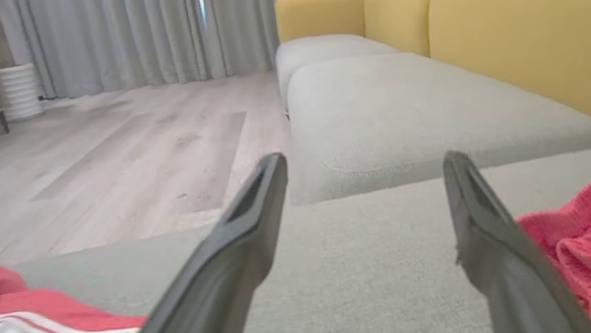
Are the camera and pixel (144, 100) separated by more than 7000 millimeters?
no
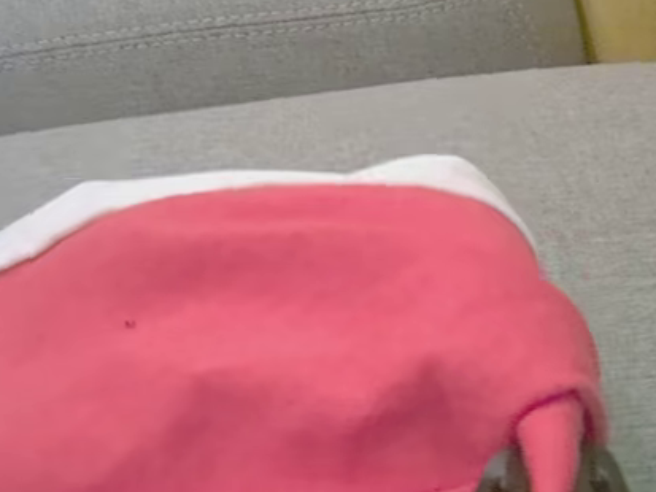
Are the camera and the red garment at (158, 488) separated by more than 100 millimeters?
yes
